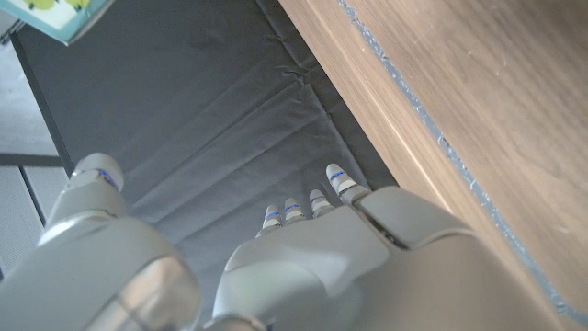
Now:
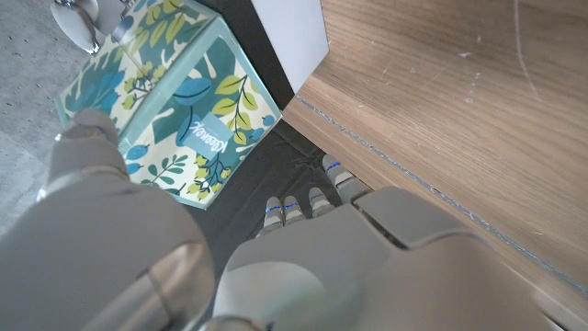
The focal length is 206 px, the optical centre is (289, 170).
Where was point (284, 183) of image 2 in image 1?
[260, 94]
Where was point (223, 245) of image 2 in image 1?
[180, 143]
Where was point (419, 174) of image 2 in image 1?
[434, 112]
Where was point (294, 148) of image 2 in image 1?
[286, 50]
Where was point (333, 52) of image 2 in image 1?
out of view
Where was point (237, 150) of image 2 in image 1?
out of view
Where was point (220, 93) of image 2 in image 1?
out of view
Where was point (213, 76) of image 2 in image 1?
out of view
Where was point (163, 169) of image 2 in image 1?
out of view
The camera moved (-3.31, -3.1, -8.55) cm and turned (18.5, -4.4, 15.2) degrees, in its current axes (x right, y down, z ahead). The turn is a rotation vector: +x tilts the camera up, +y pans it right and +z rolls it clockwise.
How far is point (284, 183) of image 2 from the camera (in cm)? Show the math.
Match in image 1: (260, 94)
Lens distortion: small, but non-square pixels can throw off triangulation
Depth by eye ≈ 67.3 cm
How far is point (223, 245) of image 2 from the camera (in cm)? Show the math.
Match in image 1: (180, 143)
Lens distortion: small
Corrected for the turn = (180, 143) rotated by (-18.5, 4.4, -15.2) degrees = (202, 237)
Parallax in x = 202 - 223 = -21 px
Pixels from centre = 202 - 289 = -87 px
Depth = (focal length * move right - pixels from centre * move ahead) / parallax = (206 * (-3.31) - (-87) * (-8.55)) / (-21) = (-681.86 - 743.85) / (-21) = -1425.71 / (-21) = 67.9 cm
